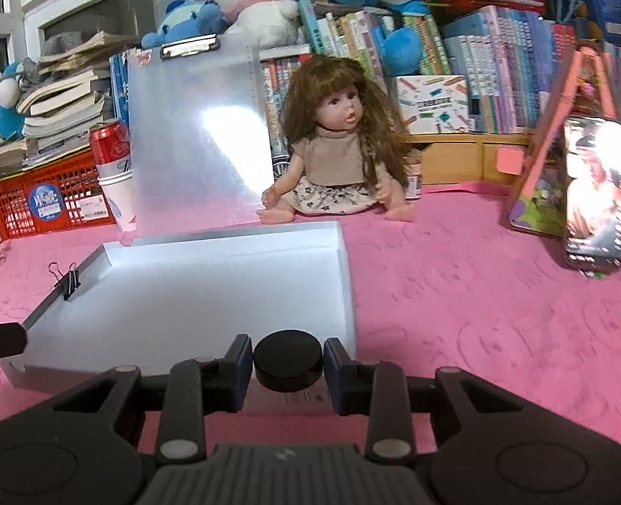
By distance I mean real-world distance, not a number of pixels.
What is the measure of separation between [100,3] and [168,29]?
0.34 metres

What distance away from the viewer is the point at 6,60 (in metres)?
0.60

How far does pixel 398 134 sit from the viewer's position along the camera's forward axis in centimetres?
49.3

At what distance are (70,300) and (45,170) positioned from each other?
377 mm

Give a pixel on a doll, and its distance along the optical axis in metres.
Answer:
(338, 141), 0.489 metres

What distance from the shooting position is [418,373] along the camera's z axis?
239 millimetres

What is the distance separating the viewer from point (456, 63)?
0.53m

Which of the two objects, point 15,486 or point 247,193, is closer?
point 15,486

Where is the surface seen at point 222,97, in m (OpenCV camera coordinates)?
(-0.135, -0.245, 0.526)

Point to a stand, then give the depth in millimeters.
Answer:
(537, 170), 371 millimeters

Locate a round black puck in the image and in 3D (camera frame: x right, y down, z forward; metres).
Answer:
(287, 360), at (-0.009, 0.043, 0.141)

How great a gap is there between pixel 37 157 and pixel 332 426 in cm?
68.1

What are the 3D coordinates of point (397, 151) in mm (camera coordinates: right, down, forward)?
(125, -142, 494)

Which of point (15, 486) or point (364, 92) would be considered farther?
point (364, 92)

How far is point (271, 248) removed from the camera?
0.41 m

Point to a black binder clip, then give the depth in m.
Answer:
(67, 281), 0.334 m

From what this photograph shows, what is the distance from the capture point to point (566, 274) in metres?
0.32

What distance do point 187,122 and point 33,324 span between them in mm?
380

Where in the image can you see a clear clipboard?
(198, 141)

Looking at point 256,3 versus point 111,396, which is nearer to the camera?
point 111,396

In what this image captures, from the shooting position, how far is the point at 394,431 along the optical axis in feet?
0.21

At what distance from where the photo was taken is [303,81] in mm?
445
